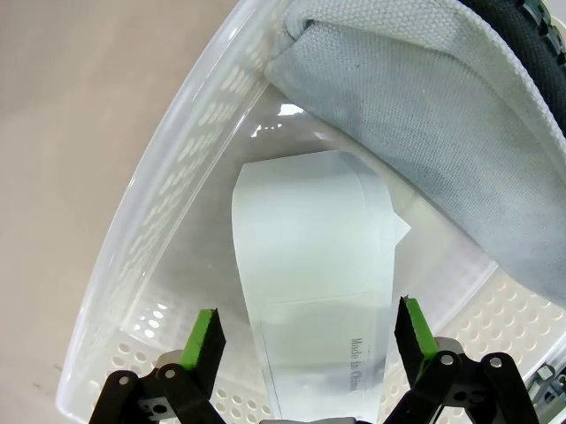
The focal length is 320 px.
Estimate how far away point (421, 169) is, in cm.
12.2
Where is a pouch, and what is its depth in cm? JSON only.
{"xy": [424, 115], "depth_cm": 9.2}
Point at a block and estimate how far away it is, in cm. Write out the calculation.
Pixel: (309, 265)
Edges: (242, 287), (392, 283)
Size in the image = √((392 - 242)² + (287 - 283)²) = 150 px
True size ≈ 4.9 cm
Depth = focal length · true size / size in the image = 320 · 4.9 / 150 = 10.5 cm
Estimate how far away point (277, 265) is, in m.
0.096
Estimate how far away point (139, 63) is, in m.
0.133
